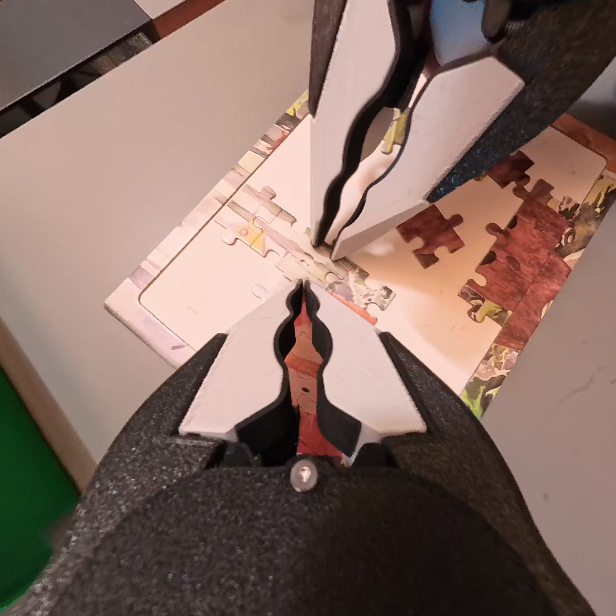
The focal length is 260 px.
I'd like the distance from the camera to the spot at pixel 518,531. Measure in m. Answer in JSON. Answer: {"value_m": 0.047}
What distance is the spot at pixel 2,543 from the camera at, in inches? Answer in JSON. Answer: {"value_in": 3.9}
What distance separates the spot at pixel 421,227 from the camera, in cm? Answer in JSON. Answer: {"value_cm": 16.9}
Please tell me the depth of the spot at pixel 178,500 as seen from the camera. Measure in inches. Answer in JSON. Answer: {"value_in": 1.9}
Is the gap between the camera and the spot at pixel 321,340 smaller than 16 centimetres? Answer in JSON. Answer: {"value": true}
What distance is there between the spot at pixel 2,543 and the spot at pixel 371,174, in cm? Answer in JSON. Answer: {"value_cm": 25.3}
